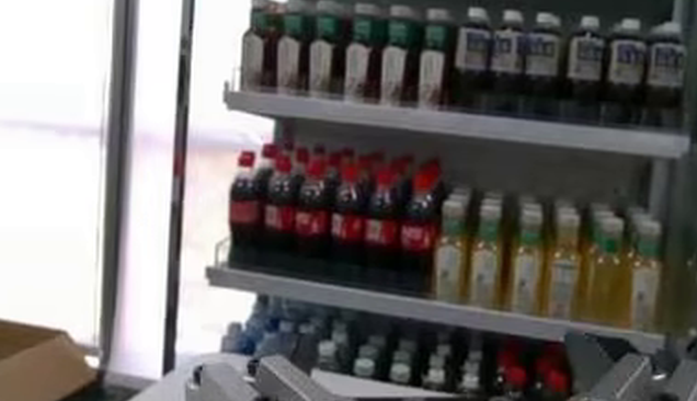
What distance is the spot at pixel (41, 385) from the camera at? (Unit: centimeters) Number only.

193.3

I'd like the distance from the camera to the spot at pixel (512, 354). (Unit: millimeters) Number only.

1201

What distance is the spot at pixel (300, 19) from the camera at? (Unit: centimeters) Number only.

121.5

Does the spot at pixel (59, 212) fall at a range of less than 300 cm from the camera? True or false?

True.

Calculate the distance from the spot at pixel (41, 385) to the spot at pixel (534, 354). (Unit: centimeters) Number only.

150.6

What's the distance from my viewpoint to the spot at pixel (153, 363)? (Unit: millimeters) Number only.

2120

